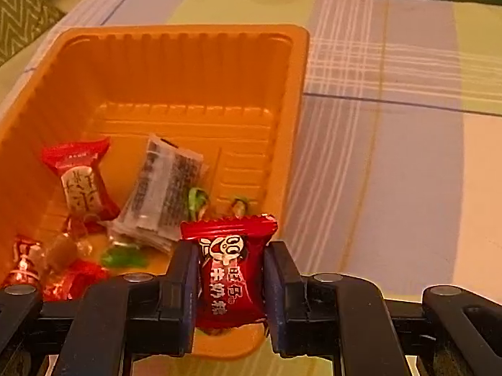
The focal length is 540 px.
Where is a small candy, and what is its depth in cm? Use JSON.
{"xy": [73, 161], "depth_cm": 36.2}
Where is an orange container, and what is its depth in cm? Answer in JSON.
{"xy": [221, 90], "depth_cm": 44.3}
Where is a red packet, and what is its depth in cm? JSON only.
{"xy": [232, 245], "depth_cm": 13.9}
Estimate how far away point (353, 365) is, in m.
0.067
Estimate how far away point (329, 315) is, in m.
0.092
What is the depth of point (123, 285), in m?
0.093
